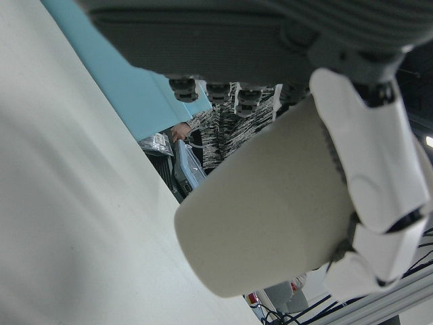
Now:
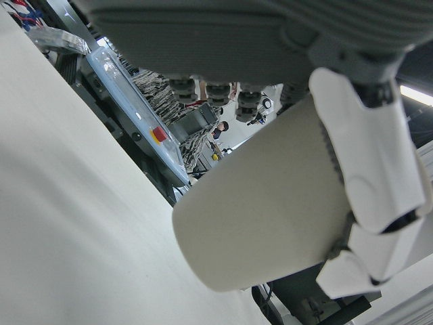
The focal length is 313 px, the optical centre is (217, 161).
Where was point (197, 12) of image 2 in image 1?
on the gripper
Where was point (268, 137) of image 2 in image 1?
moved
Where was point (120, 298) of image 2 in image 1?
out of view
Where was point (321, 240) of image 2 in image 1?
moved
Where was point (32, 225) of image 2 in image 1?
out of view
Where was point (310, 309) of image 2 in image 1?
out of view
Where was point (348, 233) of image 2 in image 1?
on the gripper
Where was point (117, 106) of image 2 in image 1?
hidden
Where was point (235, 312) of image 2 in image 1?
out of view
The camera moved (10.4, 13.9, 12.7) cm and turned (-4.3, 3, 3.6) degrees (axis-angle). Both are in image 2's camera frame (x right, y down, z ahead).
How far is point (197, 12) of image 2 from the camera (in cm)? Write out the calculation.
Match in image 1: it moves with the camera, so can't triangulate
Depth by eye ≈ 7.2 cm
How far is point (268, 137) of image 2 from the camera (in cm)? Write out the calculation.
Match in image 1: it moved, so can't triangulate
Depth by eye ≈ 11.9 cm
